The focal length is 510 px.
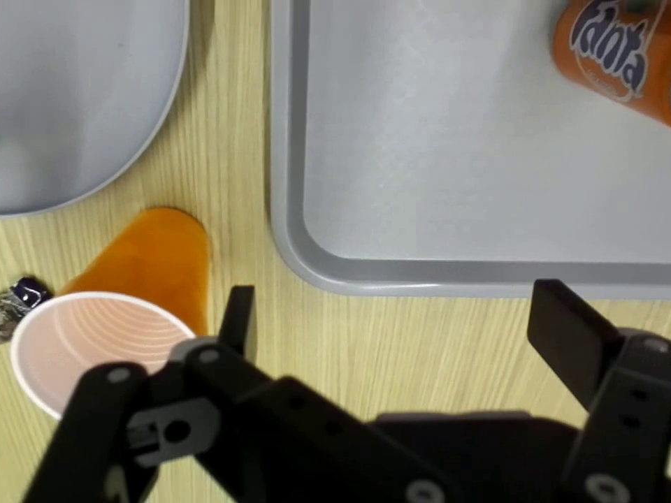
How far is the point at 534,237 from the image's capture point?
352 mm

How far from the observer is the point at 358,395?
0.42m

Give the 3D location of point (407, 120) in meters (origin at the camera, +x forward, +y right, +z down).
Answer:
(0.303, 0.042, -0.077)

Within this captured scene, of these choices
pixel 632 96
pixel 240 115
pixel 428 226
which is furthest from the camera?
pixel 428 226

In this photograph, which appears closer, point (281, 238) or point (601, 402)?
point (601, 402)

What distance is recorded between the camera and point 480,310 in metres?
0.38

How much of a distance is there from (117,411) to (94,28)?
242 mm

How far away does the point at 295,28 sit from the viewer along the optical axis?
26.2cm

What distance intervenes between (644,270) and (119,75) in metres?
0.36

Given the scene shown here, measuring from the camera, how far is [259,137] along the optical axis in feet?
1.00

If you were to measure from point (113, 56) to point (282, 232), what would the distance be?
0.14m

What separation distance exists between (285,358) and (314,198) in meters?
0.14

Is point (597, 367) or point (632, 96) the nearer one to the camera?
point (597, 367)

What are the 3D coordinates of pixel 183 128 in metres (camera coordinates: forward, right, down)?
(0.297, -0.091, -0.073)

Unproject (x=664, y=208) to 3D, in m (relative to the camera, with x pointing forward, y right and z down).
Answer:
(0.347, 0.212, -0.028)

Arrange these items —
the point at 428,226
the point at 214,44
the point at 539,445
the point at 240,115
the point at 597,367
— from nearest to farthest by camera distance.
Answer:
the point at 539,445, the point at 597,367, the point at 214,44, the point at 240,115, the point at 428,226

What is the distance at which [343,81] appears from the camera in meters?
0.29

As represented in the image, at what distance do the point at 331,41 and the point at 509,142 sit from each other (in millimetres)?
123

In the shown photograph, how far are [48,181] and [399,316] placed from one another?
0.829ft

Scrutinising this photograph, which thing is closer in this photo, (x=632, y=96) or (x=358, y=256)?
(x=632, y=96)

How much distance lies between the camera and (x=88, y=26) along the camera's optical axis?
26.1 cm

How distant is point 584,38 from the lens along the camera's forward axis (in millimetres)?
254

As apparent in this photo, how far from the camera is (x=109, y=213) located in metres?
0.32
